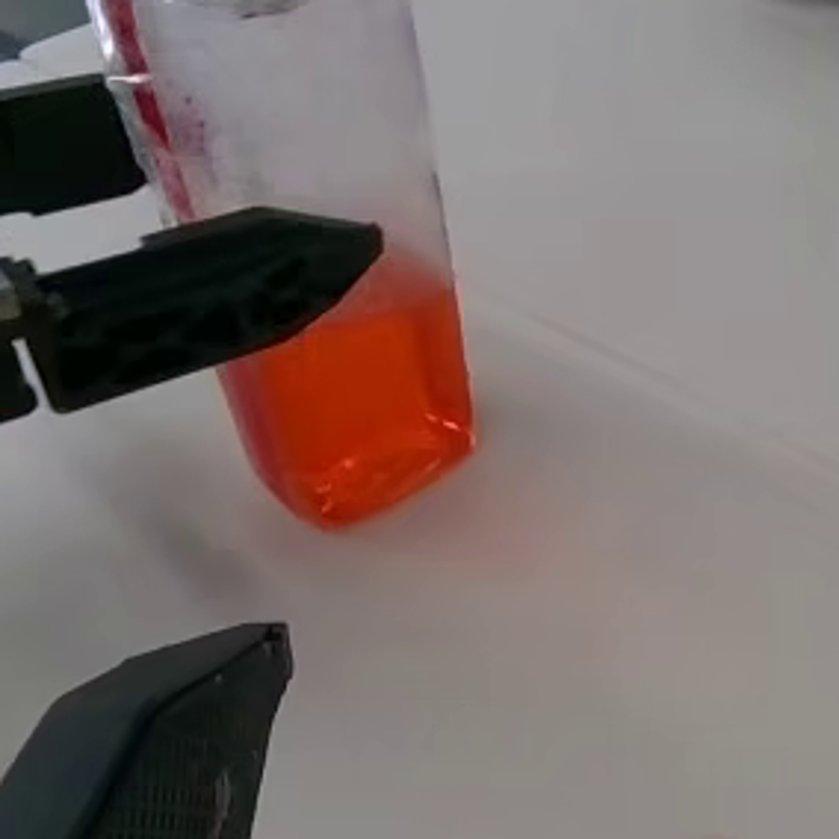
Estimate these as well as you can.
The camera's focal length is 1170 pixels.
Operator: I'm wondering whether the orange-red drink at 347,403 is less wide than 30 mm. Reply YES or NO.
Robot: NO
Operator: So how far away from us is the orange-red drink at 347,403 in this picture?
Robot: Close to 27 cm.
